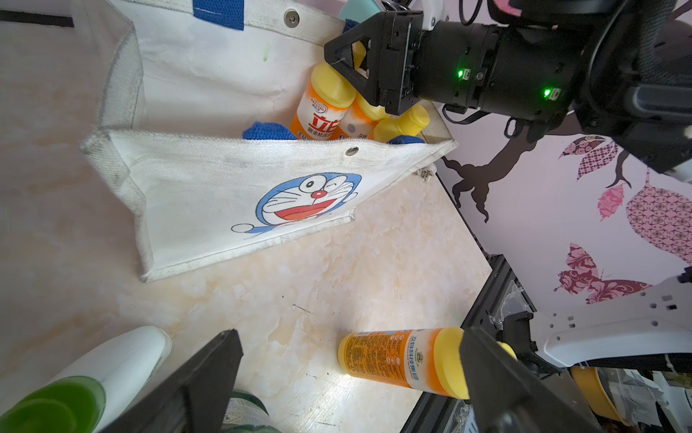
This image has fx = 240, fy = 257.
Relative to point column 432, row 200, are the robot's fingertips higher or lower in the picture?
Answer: lower
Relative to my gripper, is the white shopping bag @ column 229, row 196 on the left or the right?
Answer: left
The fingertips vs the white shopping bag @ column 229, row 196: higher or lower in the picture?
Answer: lower
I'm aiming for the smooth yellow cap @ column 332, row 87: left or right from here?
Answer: left
